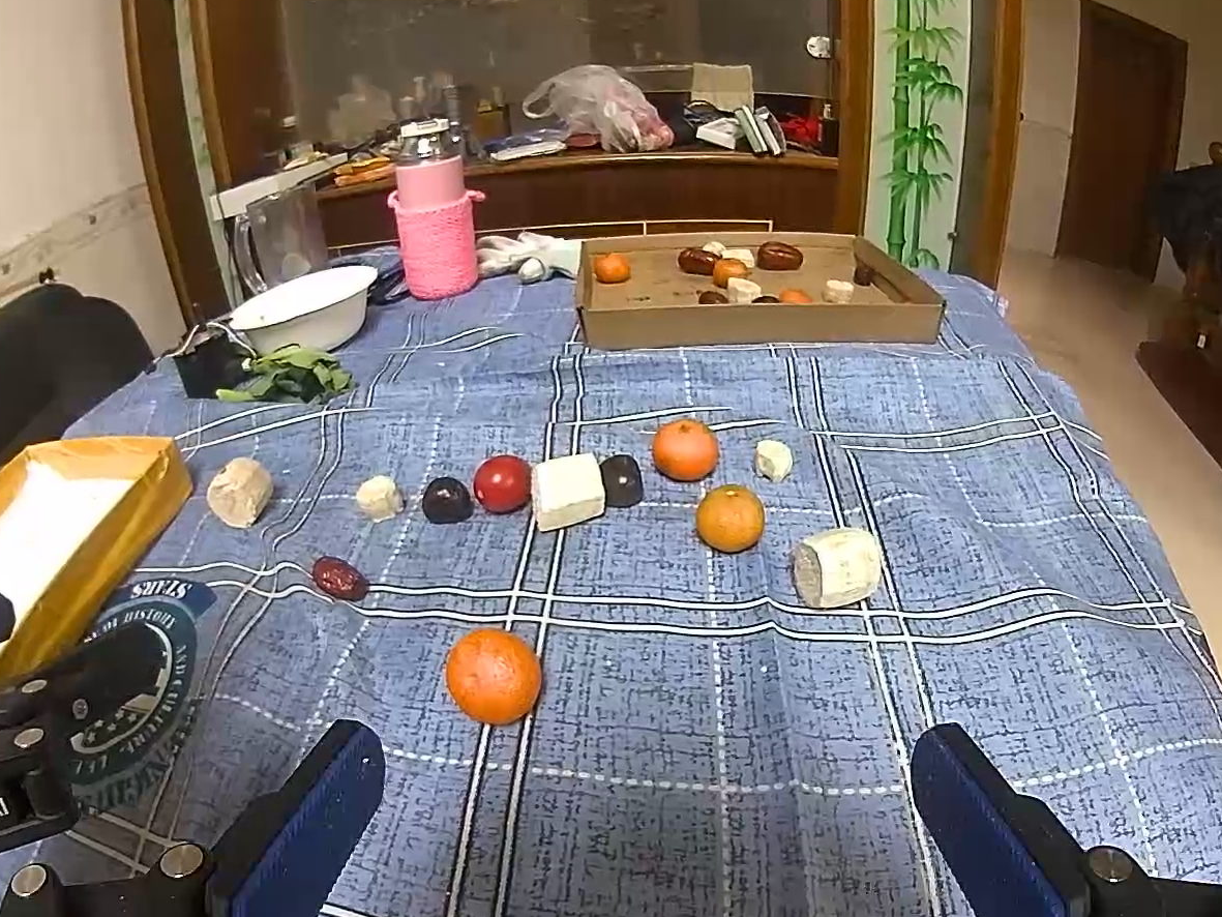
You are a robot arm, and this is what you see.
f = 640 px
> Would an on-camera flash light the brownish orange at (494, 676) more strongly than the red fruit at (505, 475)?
Yes.
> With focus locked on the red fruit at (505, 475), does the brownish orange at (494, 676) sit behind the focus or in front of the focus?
In front of the focus.
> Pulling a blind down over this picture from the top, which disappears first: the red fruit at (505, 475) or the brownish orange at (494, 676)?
The red fruit.
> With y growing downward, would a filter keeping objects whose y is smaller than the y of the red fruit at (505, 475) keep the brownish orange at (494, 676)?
No.
